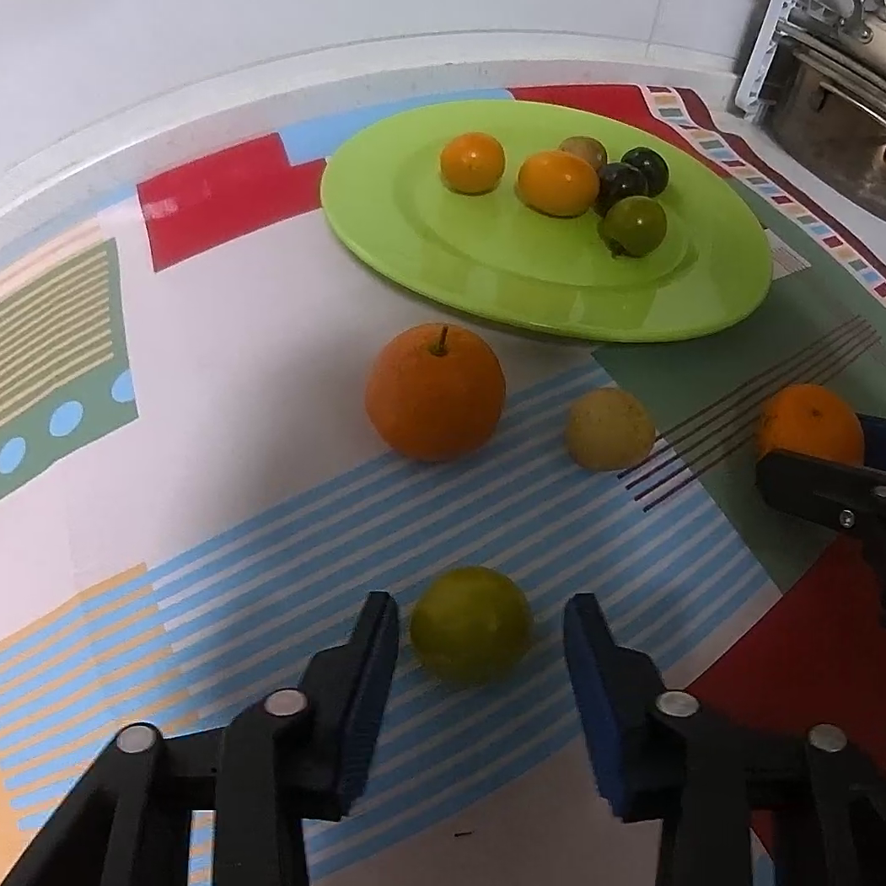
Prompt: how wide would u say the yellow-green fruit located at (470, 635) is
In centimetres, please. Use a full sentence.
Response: The yellow-green fruit located at (470, 635) is approximately 3.0 cm in width.

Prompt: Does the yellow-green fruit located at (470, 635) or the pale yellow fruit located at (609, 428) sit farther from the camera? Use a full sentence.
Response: Between the yellow-green fruit located at (470, 635) and the pale yellow fruit located at (609, 428), the more distant from the lens is the pale yellow fruit.

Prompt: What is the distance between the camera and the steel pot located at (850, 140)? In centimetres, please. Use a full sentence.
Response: Looking through the camera, the steel pot located at (850, 140) is about 28.6 cm away.

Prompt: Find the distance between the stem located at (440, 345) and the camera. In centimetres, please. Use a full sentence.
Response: Seen from the camera, the stem located at (440, 345) lies at a depth of 13.3 cm.

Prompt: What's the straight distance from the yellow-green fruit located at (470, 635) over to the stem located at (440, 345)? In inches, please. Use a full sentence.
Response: Measured point to point, the yellow-green fruit located at (470, 635) and the stem located at (440, 345) are 2.9 in apart.

